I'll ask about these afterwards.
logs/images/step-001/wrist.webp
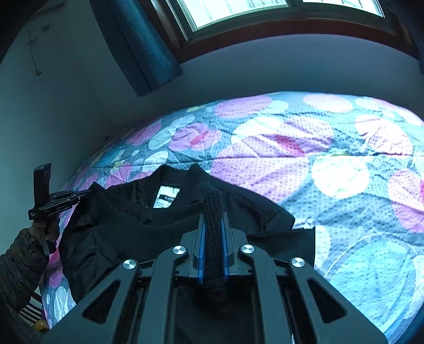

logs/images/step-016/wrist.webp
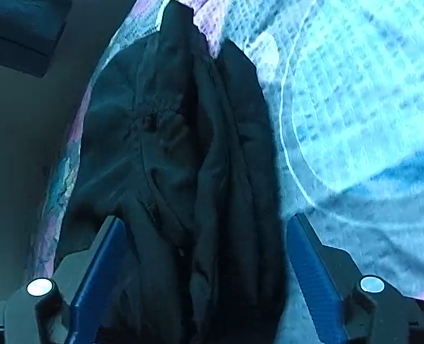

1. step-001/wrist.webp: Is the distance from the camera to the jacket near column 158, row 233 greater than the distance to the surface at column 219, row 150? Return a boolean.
False
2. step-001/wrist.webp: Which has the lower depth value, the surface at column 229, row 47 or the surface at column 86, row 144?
The surface at column 229, row 47.
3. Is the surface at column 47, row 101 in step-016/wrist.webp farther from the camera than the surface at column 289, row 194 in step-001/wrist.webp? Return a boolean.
True
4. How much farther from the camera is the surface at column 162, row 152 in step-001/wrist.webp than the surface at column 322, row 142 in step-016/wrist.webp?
0.260 meters.
